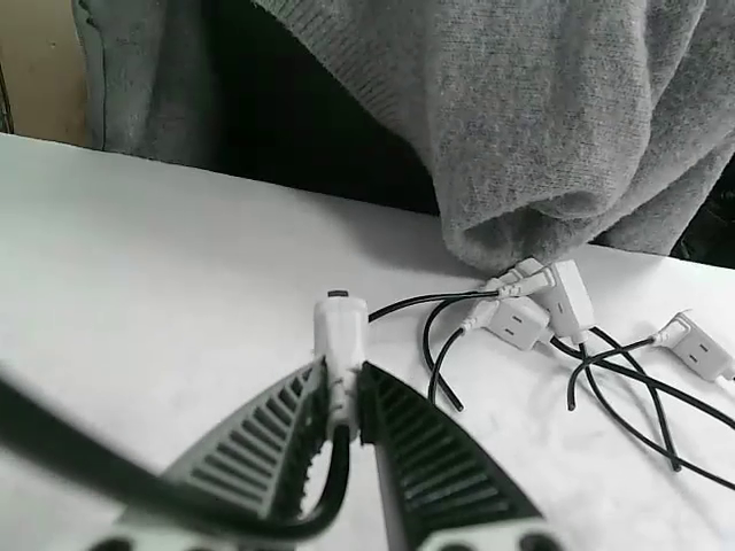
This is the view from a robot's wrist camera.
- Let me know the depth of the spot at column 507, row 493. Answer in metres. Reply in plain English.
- It's 0.085 m away.
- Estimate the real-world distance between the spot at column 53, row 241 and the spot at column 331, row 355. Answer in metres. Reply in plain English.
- ~0.224 m
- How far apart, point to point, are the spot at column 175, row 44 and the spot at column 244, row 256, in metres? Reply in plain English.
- Straight line: 0.198 m.
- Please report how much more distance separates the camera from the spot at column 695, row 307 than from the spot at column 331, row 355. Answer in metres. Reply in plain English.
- The gap is 0.289 m.
